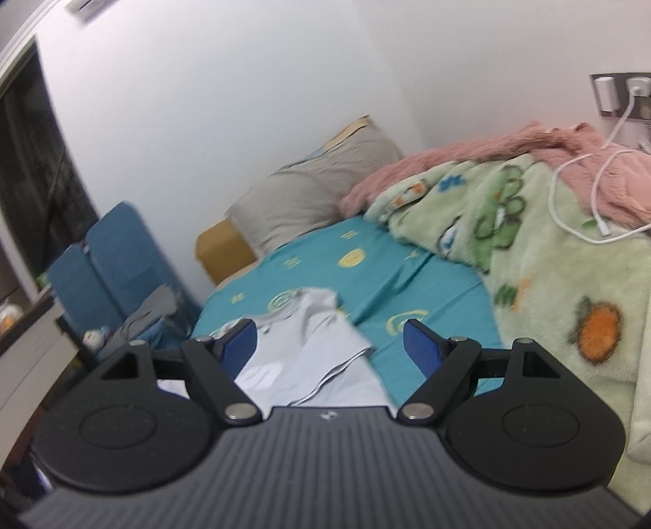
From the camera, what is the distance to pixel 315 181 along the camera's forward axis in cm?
106.0

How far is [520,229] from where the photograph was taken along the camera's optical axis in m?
0.351

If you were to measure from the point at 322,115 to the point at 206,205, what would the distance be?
0.625 meters

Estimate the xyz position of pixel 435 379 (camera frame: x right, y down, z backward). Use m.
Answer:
(0.026, 0.032, -0.069)

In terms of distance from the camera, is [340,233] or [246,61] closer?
[340,233]

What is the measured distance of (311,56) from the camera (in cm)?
109.4

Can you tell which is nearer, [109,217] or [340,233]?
[340,233]

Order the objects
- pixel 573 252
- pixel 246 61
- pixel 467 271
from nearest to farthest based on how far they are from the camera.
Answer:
pixel 573 252, pixel 467 271, pixel 246 61

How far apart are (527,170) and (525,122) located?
33.1 centimetres

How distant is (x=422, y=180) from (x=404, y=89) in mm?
697

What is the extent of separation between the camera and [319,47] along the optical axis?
42.73 inches

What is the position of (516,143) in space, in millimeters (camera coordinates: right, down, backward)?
(333, -196, -446)

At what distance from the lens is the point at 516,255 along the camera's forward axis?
33.9 centimetres

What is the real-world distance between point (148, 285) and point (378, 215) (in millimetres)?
1135

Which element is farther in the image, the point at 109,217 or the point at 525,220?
the point at 109,217

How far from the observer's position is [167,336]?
3.217 feet

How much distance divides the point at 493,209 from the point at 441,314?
186 mm

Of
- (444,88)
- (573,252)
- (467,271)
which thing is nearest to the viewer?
(573,252)

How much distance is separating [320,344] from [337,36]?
124.6 cm

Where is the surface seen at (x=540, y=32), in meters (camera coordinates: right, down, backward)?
(0.426, -0.447, -0.375)

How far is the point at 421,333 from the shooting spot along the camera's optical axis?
11.0cm

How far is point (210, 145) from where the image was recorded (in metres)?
1.154

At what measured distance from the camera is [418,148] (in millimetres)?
1281
